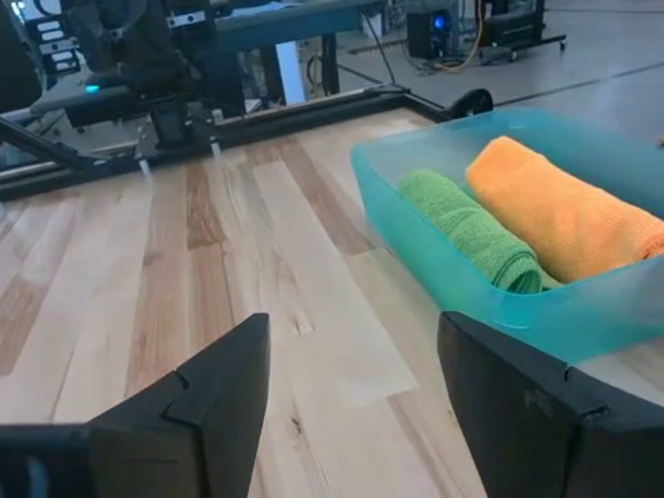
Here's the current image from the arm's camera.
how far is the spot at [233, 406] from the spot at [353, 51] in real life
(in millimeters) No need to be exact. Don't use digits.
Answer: Five thousand one hundred twenty-seven millimetres.
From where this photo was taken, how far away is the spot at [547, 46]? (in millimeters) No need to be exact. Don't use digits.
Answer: Four thousand six hundred fifty-three millimetres.
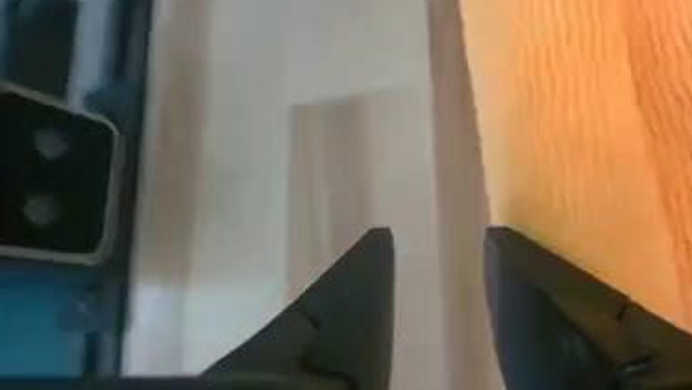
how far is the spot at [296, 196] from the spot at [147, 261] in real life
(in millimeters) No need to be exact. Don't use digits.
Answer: Fifty-five millimetres.
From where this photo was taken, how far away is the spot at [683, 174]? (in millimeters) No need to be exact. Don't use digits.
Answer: One hundred sixteen millimetres.
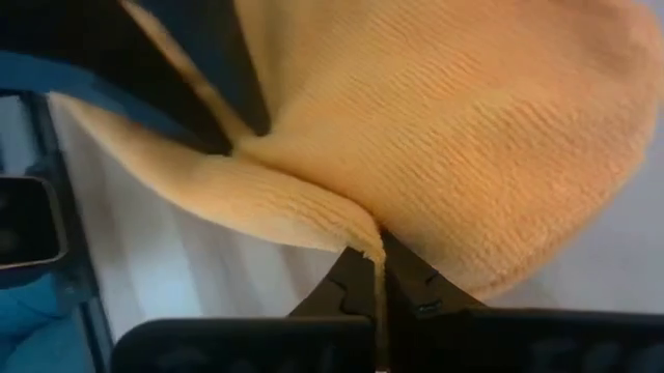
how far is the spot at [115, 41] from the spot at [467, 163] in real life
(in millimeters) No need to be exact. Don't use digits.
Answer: One hundred sixteen millimetres.
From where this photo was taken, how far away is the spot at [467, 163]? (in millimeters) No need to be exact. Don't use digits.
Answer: One hundred seven millimetres.
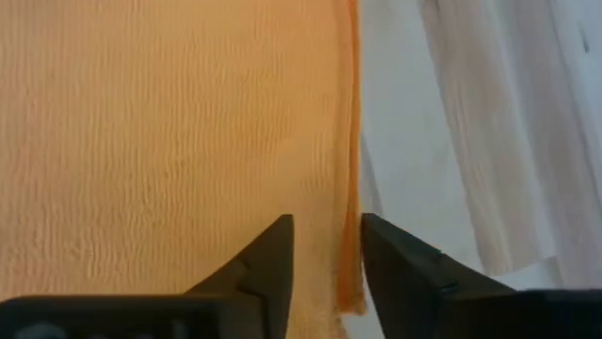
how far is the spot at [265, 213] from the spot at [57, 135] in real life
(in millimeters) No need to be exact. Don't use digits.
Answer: Eighty-four millimetres.
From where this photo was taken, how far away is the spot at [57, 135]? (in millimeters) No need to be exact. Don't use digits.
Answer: One hundred twenty millimetres.
